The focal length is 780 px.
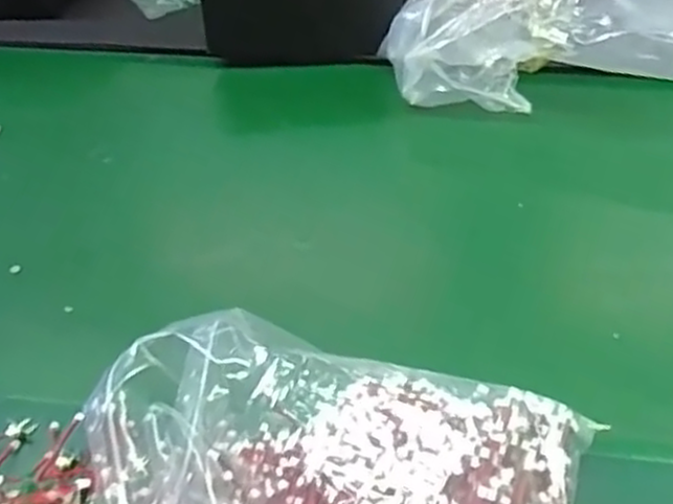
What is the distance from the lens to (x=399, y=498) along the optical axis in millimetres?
357

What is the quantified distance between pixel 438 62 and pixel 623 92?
0.619ft

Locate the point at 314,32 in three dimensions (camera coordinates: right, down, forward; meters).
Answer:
(-0.020, -0.205, 0.706)

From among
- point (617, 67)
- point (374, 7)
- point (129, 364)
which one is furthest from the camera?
point (374, 7)

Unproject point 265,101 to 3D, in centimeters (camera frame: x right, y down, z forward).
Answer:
(-6.7, -14.6, 74.1)

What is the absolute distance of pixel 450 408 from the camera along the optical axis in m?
0.392

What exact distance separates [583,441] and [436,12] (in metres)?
0.376

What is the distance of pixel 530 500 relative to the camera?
1.227 ft

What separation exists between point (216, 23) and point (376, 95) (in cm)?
15.9

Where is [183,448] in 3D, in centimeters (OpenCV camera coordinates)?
(-6.9, 8.8, 37.8)

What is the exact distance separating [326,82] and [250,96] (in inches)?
2.97

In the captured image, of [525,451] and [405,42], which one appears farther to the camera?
[405,42]

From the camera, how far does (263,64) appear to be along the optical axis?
0.737m

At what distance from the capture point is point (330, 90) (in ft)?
2.386

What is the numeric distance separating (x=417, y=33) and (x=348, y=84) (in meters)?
0.117

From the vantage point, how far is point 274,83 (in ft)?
2.431

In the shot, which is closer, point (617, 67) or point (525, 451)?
point (525, 451)

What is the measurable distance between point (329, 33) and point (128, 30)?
31.2 cm

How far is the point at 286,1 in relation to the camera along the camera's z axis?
0.678 m

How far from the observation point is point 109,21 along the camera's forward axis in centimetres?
88.4

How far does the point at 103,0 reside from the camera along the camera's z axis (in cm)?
87.5

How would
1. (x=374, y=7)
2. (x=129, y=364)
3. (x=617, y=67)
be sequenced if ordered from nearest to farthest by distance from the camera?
(x=129, y=364) → (x=617, y=67) → (x=374, y=7)

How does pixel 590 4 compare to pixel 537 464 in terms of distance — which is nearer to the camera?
pixel 537 464
